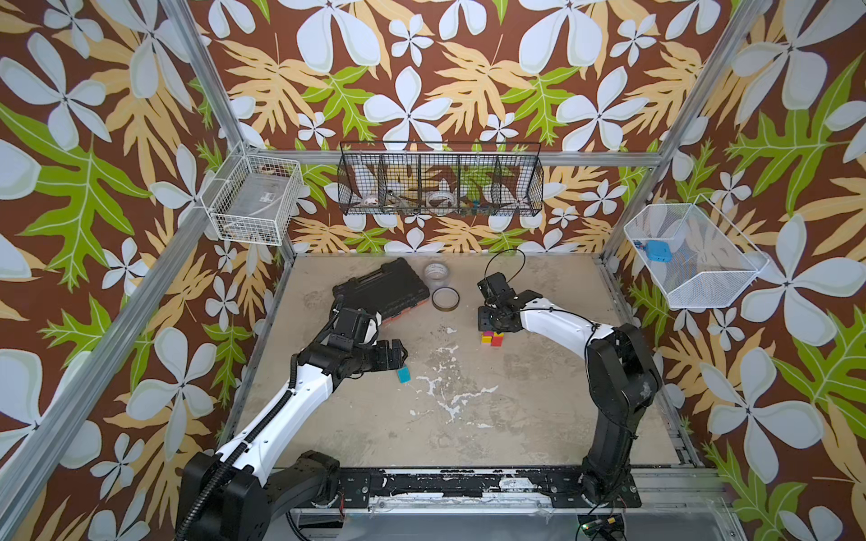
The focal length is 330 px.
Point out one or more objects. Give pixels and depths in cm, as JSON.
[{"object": "metal jar lid ring", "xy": [443, 296], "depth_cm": 110.5}]
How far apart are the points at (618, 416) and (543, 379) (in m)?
0.426
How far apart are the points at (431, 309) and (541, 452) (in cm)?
50.4
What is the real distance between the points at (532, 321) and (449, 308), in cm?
44.7
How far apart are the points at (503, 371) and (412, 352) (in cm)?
26.7
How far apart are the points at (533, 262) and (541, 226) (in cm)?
13.2
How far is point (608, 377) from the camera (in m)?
0.497
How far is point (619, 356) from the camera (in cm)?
56.2
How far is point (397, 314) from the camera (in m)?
1.022
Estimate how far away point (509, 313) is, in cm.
69.8
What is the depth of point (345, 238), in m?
1.217
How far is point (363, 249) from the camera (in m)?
1.259
